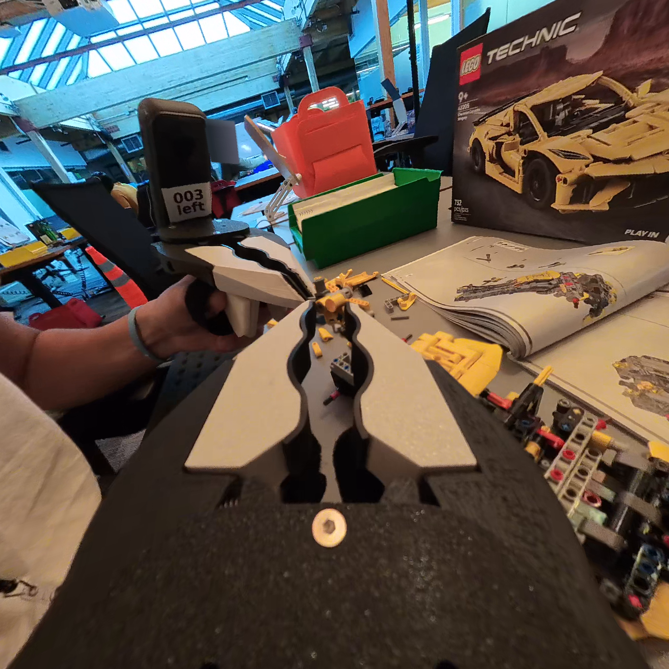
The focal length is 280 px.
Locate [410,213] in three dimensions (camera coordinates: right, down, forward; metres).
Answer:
(0.148, -0.235, 0.545)

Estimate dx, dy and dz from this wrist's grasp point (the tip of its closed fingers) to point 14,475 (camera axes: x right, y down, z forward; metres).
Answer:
(-0.243, 0.122, 0.061)

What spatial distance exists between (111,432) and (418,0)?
25.450 feet

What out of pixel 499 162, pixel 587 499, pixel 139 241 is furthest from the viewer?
pixel 139 241

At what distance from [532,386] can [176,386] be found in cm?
35.3

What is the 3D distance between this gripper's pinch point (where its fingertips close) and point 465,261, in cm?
36.1

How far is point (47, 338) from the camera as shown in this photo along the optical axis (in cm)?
34.2

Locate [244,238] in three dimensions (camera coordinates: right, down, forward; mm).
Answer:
(-74, -78, 230)

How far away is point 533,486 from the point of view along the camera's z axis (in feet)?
0.195

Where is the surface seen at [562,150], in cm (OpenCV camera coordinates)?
(29.7, -23.9, 36.5)

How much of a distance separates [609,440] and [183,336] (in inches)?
12.91

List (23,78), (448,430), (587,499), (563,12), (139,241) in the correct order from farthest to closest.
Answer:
(23,78) > (139,241) > (563,12) > (587,499) > (448,430)

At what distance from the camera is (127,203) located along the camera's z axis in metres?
2.936

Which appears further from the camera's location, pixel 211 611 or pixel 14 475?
pixel 14 475

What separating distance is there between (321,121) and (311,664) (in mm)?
1134

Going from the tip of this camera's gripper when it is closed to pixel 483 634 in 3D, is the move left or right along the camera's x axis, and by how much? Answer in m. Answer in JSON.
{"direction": "right", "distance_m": 0.021}

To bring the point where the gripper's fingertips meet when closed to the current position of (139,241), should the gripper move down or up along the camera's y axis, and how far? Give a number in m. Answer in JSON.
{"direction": "up", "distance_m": 0.352}

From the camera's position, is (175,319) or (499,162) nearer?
(175,319)

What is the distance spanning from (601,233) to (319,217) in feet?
1.326

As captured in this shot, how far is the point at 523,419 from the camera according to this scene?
182 mm

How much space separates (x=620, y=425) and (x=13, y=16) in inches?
231.32

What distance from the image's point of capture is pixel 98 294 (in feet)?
11.799

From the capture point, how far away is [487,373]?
0.179m

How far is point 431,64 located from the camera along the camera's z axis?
4.202 ft

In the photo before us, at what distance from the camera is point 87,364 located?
0.324 metres

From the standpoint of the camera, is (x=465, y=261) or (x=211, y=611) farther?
(x=465, y=261)

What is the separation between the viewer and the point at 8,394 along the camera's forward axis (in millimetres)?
234
